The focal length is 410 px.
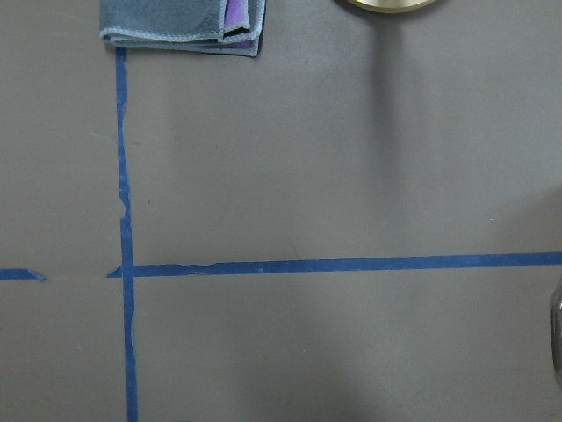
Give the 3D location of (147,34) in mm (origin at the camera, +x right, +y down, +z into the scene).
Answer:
(-108, -141, 327)

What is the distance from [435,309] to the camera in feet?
1.055

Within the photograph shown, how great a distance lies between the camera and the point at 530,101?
0.315m

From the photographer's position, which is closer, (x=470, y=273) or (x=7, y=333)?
(x=470, y=273)

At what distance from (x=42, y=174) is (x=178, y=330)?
0.178 m

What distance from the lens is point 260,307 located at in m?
0.334

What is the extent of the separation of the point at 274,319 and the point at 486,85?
0.825 feet

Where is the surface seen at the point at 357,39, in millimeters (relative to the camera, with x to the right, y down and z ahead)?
(61, -137, 327)

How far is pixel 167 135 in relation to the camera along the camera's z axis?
1.119 feet

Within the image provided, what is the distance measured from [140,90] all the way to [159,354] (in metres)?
0.223

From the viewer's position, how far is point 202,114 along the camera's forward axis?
338 millimetres

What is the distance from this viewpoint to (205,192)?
33.8 centimetres

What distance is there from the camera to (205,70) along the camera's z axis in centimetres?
33.8

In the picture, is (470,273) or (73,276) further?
(73,276)

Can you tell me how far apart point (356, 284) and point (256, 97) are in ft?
0.567

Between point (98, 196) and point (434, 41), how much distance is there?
304 mm

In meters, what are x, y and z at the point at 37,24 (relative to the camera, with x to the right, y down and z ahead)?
(-0.213, -0.161, 0.351)

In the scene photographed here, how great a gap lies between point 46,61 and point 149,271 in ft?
0.666

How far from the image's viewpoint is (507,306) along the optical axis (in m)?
0.317

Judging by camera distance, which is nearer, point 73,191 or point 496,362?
point 496,362

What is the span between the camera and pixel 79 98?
13.69 inches
